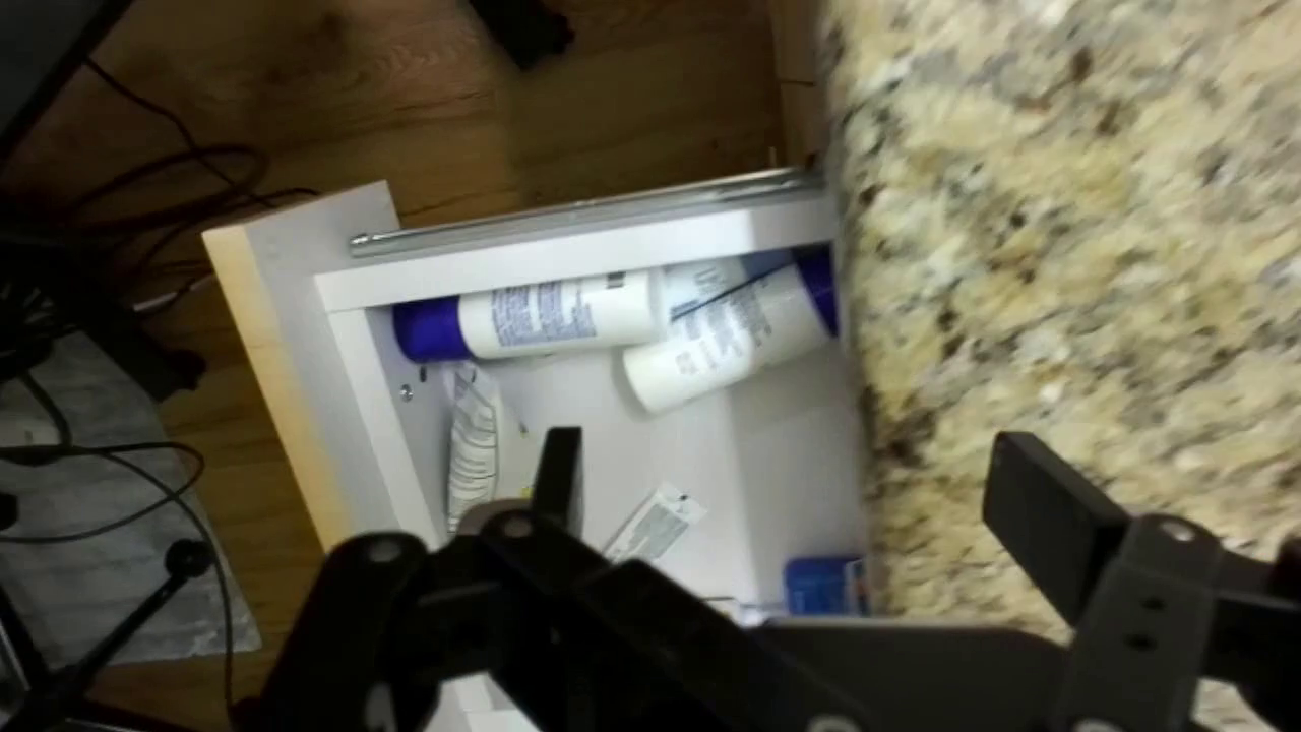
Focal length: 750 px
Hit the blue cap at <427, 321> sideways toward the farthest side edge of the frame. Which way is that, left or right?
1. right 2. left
1
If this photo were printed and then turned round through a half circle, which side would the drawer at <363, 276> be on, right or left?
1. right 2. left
1
